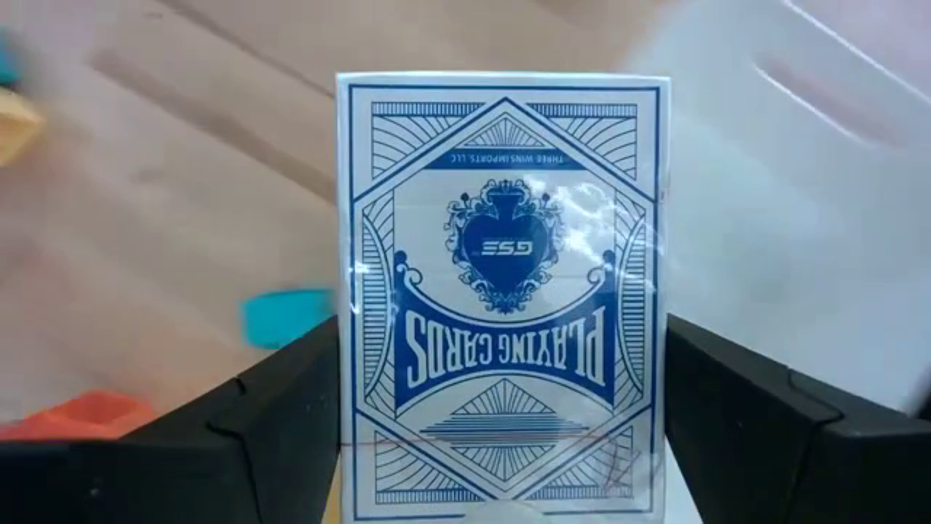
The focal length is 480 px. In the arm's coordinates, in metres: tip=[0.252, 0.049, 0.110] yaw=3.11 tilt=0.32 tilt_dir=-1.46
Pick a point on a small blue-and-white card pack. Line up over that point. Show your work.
Small blue-and-white card pack: pixel (501, 277)
Going straight down, the gripper lands at: (509, 341)
Offset right in the image ≈ -0.004 m
Offset up in the image ≈ 0.016 m
Image right, in the arm's axes = (cos(yaw), sin(yaw)) = (cos(3.11), sin(3.11)) = (-1.000, 0.032)
Image up, in the arm's axes = (-sin(yaw), cos(yaw)) = (-0.032, -1.000)
Move = offset right · image right + offset up · image up = -0.004 · (-1.000, 0.032) + 0.016 · (-0.032, -1.000) = (0.003, -0.016) m
Target = tip + move = (0.252, 0.049) + (0.003, -0.016) = (0.255, 0.033) m
Length of the move = √(0.003² + (-0.016)²) = 0.016 m
Lined up already (within 0.02 m)? 0.016 < 0.02, so yes
